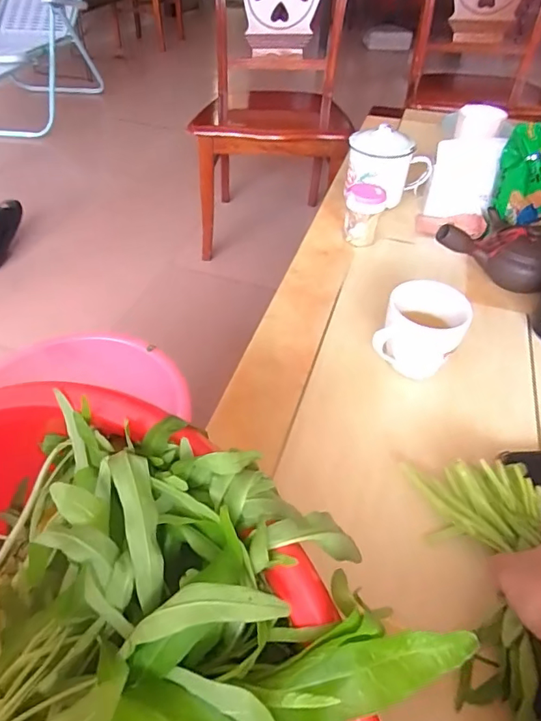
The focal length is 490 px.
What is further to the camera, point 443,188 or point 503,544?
point 443,188

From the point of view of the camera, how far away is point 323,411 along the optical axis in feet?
1.794

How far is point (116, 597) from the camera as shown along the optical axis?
222 mm

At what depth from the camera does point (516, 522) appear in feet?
1.390

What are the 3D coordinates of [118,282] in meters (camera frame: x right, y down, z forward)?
(-0.498, -0.256, 1.536)

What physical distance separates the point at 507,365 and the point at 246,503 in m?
0.461

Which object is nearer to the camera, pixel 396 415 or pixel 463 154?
pixel 396 415

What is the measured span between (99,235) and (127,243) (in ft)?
0.477

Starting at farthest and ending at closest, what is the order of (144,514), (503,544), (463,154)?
(463,154), (503,544), (144,514)

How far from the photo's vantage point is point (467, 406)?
1.814ft

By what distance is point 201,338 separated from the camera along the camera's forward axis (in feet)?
5.313

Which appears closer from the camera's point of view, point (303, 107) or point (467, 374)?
point (467, 374)

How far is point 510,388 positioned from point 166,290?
1179 millimetres

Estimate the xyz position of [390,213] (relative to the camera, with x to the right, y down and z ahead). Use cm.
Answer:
(20.8, -26.1, 86.6)

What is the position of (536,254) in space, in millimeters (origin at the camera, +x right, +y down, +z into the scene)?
(345, -142, 673)

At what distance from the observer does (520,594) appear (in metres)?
0.362

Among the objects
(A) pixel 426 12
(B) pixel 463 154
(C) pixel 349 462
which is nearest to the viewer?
(C) pixel 349 462

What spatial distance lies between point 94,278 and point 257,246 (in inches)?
21.57

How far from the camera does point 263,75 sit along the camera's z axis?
1.633m

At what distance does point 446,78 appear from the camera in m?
2.132

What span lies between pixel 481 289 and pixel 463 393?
235 millimetres

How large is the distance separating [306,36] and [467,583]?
171.0cm

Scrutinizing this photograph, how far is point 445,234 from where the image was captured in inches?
26.90
